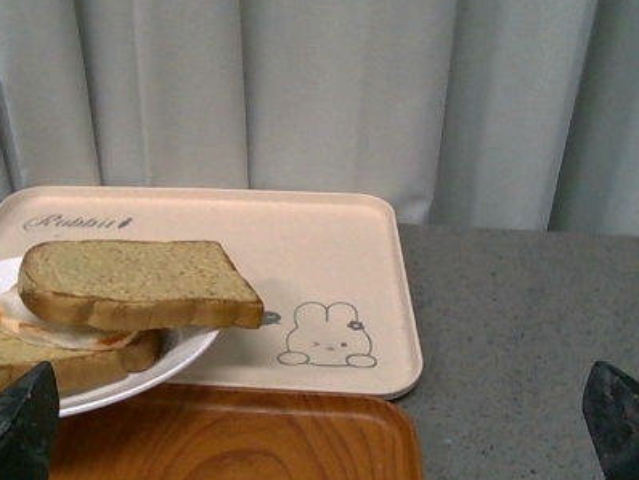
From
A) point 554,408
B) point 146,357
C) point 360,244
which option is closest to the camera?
point 146,357

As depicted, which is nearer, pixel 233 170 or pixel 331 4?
pixel 331 4

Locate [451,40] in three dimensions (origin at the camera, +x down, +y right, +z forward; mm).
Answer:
(-167, 110, 546)

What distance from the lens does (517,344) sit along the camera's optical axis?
471 mm

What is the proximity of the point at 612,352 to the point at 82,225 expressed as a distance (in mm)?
445

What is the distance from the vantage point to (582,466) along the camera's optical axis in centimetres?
38.1

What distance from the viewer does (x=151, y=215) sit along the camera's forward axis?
1.931ft

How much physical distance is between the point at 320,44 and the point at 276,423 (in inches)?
12.55

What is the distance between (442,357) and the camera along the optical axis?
17.91 inches

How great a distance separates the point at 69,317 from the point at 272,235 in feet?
0.794

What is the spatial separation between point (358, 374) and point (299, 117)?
254 millimetres

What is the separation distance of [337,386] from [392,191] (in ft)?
0.804

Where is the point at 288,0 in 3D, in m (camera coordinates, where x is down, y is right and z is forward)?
(-0.198, -0.026, 0.525)

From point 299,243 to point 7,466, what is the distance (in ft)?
1.586

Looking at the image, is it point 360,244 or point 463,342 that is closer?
point 463,342

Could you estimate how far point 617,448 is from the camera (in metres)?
0.096

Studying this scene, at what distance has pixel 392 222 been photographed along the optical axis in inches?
22.86

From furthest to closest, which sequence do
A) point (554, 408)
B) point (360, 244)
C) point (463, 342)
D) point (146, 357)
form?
point (360, 244) > point (463, 342) > point (554, 408) > point (146, 357)

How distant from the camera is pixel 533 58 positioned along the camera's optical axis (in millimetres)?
547

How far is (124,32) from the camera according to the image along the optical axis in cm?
54.1

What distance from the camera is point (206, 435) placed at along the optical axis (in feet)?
1.232

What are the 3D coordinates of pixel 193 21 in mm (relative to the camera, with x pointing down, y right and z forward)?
(-181, -104, 519)
